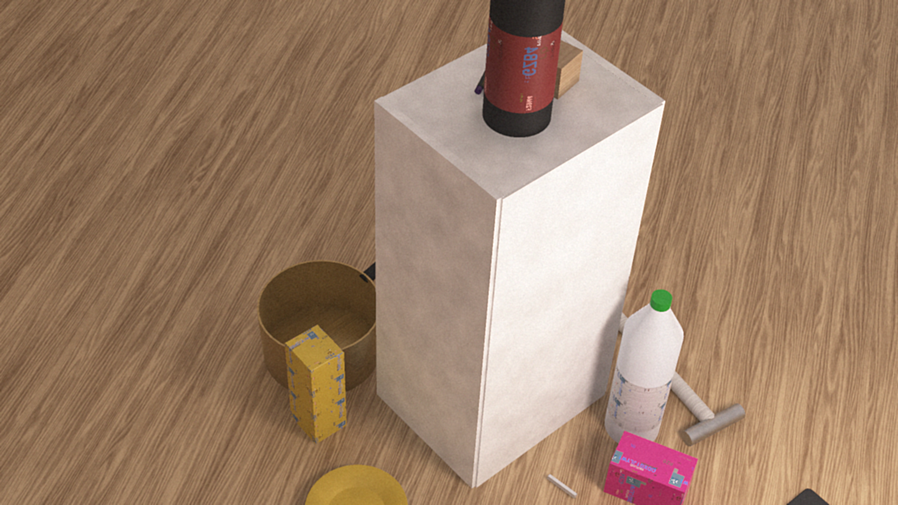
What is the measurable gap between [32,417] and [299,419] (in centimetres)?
42.5

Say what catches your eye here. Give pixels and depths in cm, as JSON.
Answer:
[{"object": "box", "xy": [316, 384], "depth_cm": 192.0}]

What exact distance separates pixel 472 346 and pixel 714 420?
50.9 centimetres

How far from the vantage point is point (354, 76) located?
2654mm

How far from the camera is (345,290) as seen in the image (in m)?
2.178

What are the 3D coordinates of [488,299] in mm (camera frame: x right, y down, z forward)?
(51, 61, 1660)

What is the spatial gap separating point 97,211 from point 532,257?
1.026 meters

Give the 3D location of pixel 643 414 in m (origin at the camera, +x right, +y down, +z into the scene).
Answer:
(0.299, 0.250, 1.978)

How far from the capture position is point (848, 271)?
2.323m

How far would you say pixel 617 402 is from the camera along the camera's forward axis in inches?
78.27

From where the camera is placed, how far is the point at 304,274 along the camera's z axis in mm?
2152

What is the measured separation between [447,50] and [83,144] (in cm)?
77.5

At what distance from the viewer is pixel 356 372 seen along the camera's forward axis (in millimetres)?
2077

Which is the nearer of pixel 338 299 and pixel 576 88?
pixel 576 88

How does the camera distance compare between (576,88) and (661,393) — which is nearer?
(576,88)

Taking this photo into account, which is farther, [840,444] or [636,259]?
[636,259]

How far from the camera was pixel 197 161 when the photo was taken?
8.074 ft

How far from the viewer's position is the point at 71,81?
2611mm
